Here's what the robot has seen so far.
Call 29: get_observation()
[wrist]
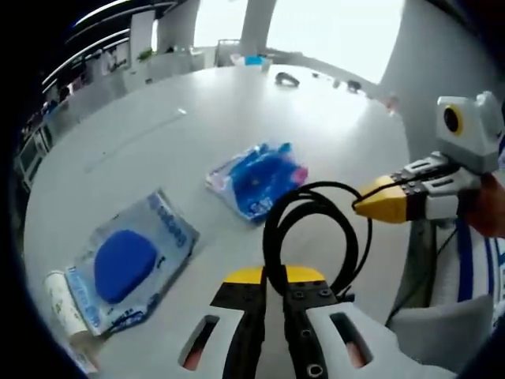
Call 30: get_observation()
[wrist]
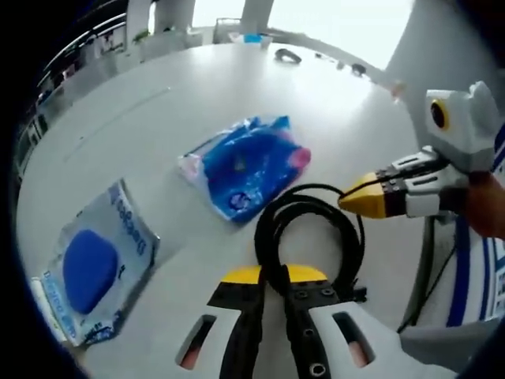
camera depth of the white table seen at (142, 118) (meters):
0.210
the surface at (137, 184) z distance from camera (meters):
0.149
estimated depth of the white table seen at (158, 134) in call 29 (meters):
0.298
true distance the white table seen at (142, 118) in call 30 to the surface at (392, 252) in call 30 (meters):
0.436
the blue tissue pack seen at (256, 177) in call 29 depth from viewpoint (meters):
0.232
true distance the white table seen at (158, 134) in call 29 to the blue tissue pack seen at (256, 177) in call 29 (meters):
0.263
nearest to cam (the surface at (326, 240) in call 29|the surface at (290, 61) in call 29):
surface at (326, 240) in call 29
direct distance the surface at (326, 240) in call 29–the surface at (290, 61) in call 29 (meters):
2.525
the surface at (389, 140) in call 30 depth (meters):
0.327
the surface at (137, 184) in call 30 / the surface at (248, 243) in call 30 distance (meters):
0.143
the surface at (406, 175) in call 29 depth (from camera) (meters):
0.119
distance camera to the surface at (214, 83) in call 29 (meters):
0.554
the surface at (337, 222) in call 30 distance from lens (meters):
0.161
